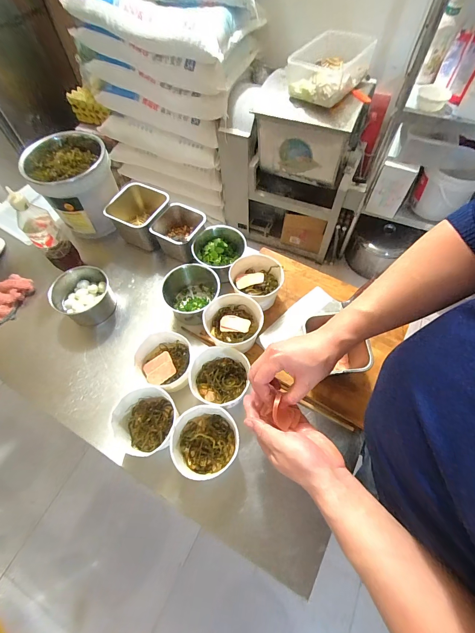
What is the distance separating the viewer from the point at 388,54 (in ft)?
3.872

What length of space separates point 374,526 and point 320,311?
43.8cm

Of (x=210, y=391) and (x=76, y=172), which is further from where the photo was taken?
(x=76, y=172)

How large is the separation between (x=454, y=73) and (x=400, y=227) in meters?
0.637

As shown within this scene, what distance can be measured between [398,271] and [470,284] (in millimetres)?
84

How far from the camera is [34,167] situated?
74.7 cm

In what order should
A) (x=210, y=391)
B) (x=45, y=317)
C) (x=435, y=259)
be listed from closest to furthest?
1. (x=435, y=259)
2. (x=210, y=391)
3. (x=45, y=317)

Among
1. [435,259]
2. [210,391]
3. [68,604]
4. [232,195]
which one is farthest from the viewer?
[232,195]

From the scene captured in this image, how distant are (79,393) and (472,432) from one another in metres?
0.670

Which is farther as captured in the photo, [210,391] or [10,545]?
[10,545]

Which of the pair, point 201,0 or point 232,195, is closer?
point 201,0

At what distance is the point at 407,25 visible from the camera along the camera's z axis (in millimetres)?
1080

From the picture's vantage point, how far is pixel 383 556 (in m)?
0.298

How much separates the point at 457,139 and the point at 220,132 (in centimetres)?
101.8

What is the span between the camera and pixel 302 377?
1.347 feet

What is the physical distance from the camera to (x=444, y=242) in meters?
0.358

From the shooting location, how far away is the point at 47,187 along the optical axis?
689mm

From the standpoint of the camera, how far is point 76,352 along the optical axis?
0.686 m

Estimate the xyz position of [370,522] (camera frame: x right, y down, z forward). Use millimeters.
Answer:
(143, 223, 319)

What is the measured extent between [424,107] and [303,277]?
0.930 metres

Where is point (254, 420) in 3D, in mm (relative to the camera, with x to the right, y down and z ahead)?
(23, 146, 413)

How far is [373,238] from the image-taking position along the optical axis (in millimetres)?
1645

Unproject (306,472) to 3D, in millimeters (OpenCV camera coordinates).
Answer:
(82, 186, 353)
